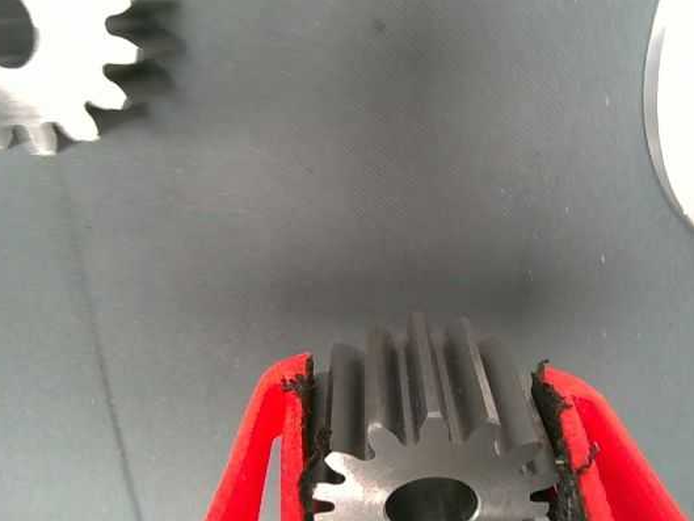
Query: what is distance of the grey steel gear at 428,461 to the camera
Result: 7.7 cm
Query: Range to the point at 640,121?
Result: 13.3 cm
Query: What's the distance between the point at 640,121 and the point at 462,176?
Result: 5.0 cm
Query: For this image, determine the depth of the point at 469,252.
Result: 15.2 cm
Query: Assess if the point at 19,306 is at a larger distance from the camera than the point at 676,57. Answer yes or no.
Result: Yes
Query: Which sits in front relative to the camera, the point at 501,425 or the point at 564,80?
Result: The point at 501,425
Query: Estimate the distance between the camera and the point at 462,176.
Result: 14.1 cm
